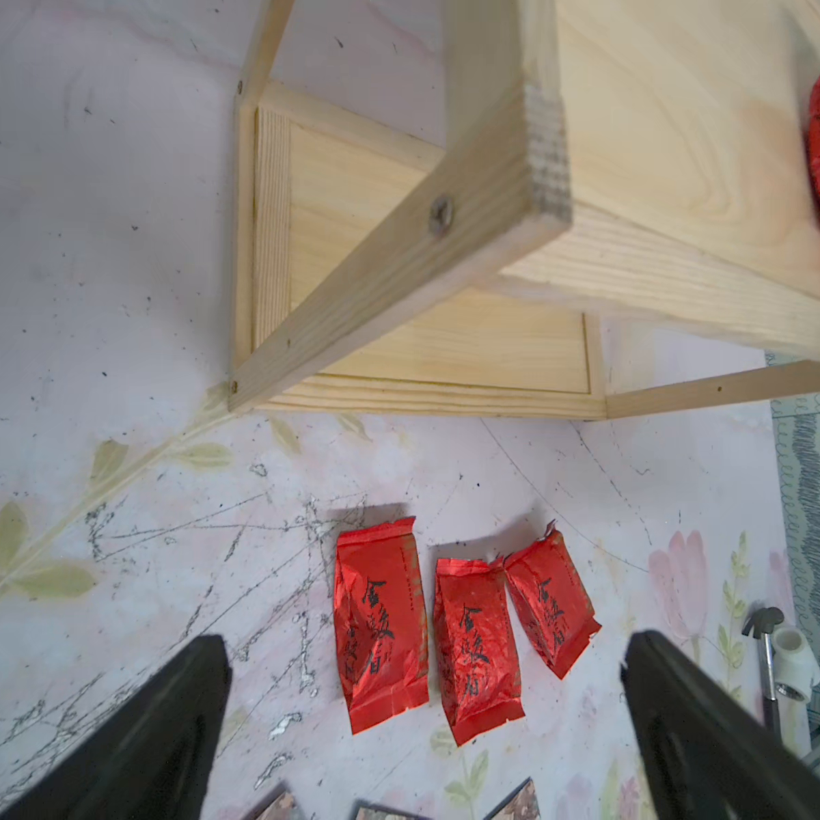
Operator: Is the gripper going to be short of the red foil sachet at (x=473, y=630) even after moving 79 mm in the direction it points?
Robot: yes
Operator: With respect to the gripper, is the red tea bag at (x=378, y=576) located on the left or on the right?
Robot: left
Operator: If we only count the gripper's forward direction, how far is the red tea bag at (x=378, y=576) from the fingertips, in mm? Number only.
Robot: 135
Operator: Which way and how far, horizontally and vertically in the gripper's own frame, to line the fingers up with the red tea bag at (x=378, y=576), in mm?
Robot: 28 left, 121 down
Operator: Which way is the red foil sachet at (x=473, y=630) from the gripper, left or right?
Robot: right
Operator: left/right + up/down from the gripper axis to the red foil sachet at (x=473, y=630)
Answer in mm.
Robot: 30 right, 165 down
